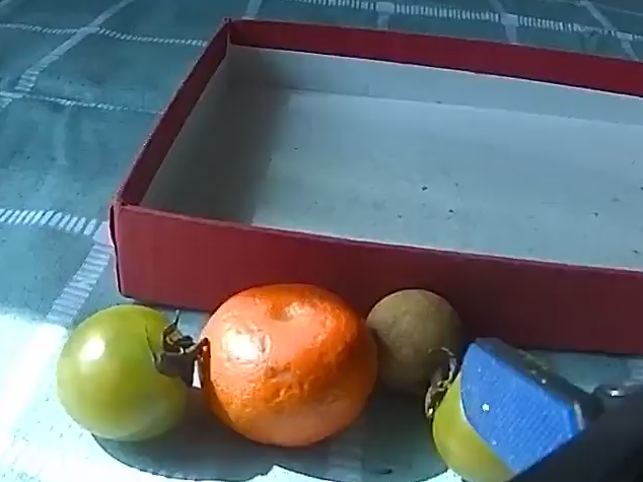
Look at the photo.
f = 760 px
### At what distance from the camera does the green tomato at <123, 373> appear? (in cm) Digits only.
16.8

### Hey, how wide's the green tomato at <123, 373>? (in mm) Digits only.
32

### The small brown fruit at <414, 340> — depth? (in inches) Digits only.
7.2

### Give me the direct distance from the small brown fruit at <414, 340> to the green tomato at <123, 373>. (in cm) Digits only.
7.3

